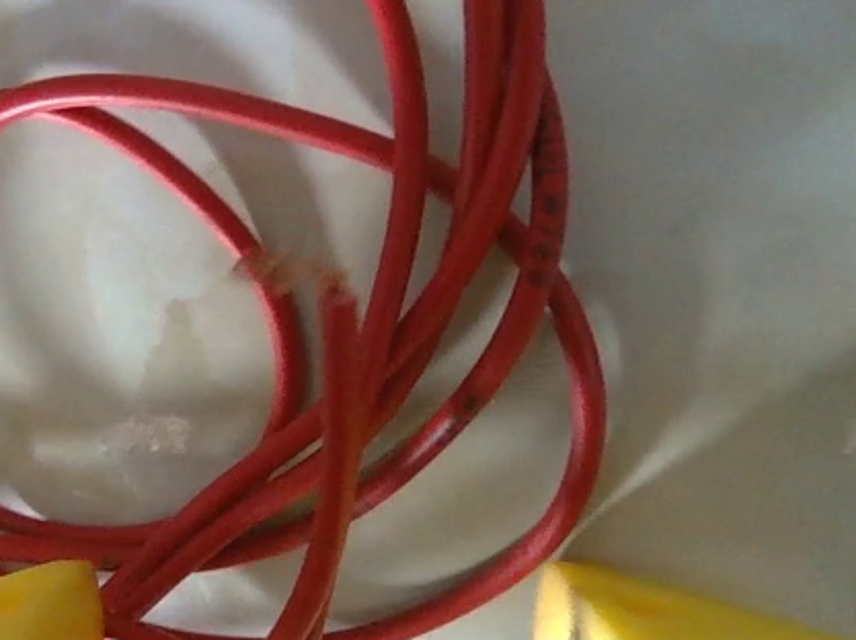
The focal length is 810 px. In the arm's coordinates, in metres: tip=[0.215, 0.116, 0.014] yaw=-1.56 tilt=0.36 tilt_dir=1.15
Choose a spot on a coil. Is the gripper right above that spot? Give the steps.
Coil: pixel (499, 105)
Spot straight below the gripper: (320, 602)
Gap right in the image ≈ 0.018 m
Gap up in the image ≈ 0.056 m
Image right, in the arm's axes = (cos(yaw), sin(yaw)) = (cos(-1.56), sin(-1.56)) = (0.011, -1.000)
Image up, in the arm's axes = (-sin(yaw), cos(yaw)) = (1.000, 0.011)
Move = gap right * image right + gap up * image up = 0.018 * (0.011, -1.000) + 0.056 * (1.000, 0.011) = (0.056, -0.017) m
Target = tip + move = (0.215, 0.116) + (0.056, -0.017) = (0.271, 0.099) m
Distance to move = sqrt(0.056^2 + (-0.017)^2) = 0.059 m
Lined up (within 0.02 m)? 0.059 >= 0.02, so no
